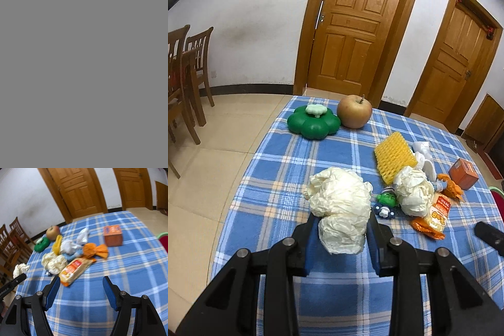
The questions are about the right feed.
**Does a 2 centimetres opening suffice to grasp the crumpled paper wad @ (340, 207) across its width? Return a boolean.**
false

**How far does the crumpled paper wad @ (340, 207) lie from the point of view of this shot?**
Somewhere near 10.4 centimetres.

